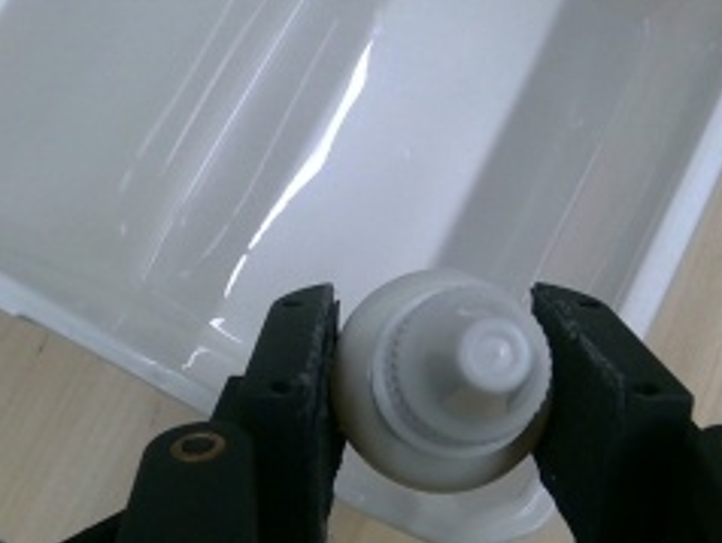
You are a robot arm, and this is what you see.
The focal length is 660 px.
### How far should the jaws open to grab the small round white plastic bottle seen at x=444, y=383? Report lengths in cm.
2.8cm

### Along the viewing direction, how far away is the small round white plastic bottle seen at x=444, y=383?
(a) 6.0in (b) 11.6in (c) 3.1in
c

